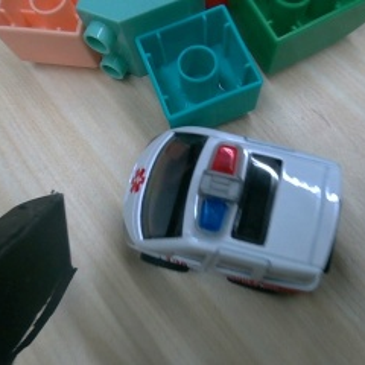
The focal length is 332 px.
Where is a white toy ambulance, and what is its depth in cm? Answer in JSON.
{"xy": [232, 209], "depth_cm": 7.4}
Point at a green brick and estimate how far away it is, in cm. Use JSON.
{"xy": [300, 23], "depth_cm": 10.9}
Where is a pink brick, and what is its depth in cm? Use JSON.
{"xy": [40, 26], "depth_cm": 11.3}
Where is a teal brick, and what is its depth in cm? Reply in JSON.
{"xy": [201, 69], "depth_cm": 11.0}
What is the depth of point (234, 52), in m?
0.107
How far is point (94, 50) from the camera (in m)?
0.117
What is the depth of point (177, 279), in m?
0.110
